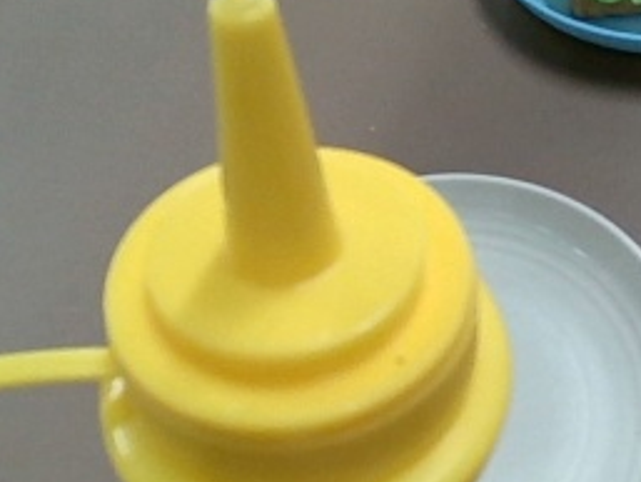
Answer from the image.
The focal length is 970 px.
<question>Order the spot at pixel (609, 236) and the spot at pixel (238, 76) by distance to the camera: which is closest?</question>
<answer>spot at pixel (238, 76)</answer>
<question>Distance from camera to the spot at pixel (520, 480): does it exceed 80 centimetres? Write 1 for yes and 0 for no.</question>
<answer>0</answer>
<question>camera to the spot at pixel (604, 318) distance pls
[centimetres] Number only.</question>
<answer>37.2</answer>
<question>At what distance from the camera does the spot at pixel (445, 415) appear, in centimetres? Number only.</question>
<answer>9.2</answer>
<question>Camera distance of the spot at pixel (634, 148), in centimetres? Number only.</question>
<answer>42.9</answer>
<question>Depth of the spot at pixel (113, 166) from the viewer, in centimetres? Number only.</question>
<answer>50.7</answer>
